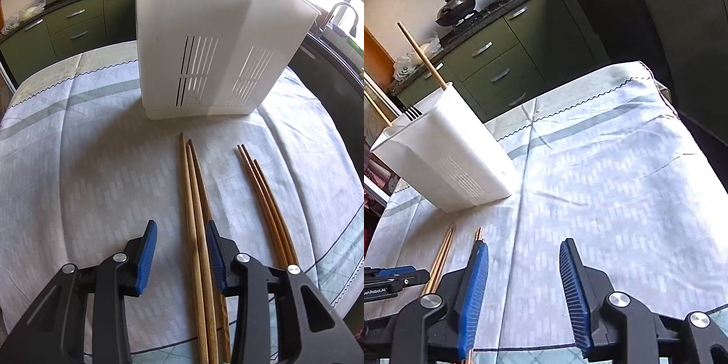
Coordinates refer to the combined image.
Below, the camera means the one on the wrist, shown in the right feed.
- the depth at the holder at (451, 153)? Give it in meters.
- around 0.30m
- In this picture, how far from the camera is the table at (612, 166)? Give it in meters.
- around 0.31m
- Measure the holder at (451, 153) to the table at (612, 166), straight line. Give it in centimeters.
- around 18cm
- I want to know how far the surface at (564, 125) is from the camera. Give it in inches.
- around 16in
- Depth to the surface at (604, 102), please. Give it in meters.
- around 0.39m
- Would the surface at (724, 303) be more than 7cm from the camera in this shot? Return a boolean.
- true
